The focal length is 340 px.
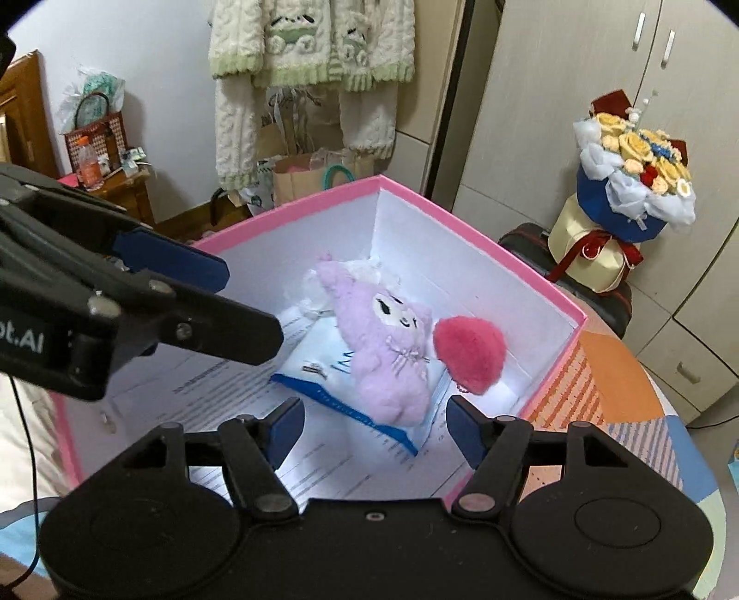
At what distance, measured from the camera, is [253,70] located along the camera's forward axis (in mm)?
577

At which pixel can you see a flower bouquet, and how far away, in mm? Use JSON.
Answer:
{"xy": [632, 185], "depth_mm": 388}

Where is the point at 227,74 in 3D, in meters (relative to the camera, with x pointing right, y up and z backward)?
(-0.329, 0.567, -0.566)

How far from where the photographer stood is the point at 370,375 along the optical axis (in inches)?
8.26

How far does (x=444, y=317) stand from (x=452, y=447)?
116 millimetres

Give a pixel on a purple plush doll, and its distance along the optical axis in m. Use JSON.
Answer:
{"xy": [386, 346], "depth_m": 0.214}

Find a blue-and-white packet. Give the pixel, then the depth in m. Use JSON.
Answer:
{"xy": [324, 365], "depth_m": 0.249}

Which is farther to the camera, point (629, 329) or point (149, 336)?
point (629, 329)

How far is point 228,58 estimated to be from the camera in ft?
1.735

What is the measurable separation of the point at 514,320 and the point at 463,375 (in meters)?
0.057

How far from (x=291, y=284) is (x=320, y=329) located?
0.049 metres

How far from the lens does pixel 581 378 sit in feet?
1.003

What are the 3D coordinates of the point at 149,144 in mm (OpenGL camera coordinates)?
(-874, 711, -996)

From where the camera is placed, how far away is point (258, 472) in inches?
2.63

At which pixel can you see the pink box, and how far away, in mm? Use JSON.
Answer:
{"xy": [485, 240], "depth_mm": 233}

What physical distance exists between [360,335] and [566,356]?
126 mm

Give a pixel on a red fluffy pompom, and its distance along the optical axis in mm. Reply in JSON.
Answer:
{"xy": [469, 353], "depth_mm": 251}

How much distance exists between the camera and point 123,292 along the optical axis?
63mm

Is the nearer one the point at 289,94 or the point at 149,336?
the point at 149,336

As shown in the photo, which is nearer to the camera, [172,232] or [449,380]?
[449,380]

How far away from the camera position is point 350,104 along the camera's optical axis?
910mm

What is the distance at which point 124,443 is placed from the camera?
7.15 inches
